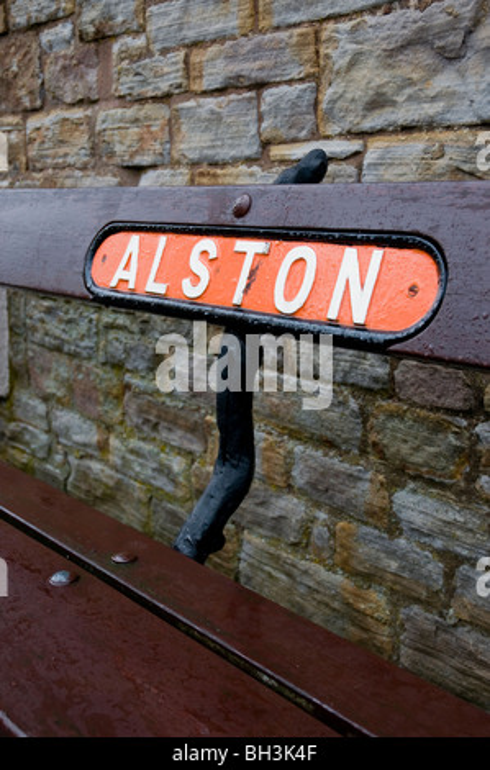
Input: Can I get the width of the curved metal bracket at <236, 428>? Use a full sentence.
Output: The physical width of the curved metal bracket at <236, 428> comes out to 0.04 m.
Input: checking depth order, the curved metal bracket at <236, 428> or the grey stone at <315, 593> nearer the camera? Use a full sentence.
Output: The nearer to the camera, of the curved metal bracket at <236, 428> and the grey stone at <315, 593>, is the curved metal bracket.
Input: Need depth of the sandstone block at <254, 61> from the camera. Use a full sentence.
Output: The image puts the sandstone block at <254, 61> at a depth of 1.91 m.
